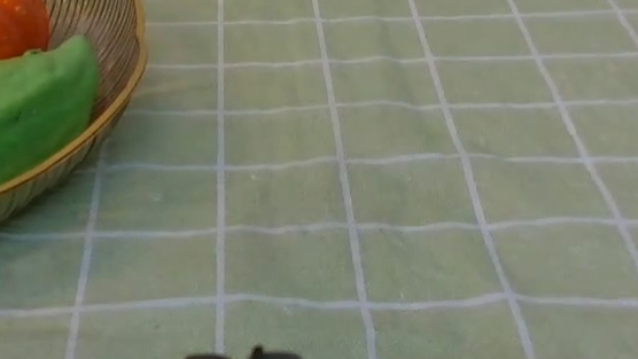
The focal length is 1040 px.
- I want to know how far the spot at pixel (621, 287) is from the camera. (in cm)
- 40.7 cm
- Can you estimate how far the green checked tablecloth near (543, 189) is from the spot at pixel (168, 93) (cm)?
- 18.0 cm
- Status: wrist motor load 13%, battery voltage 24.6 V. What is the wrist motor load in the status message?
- The wrist motor load is 13%.
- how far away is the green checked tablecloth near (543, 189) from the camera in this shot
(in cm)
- 45.2 cm
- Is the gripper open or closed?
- Can't tell; barely in view
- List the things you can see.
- Checked cloth, basket, green item, red-orange item, dark tips at the bottom edge
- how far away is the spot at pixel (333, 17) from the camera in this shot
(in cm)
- 56.4 cm
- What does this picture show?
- A pale green cloth with a grid of white lines covers a surface, with part of a basket holding a green item and a red-orange item at the upper left.
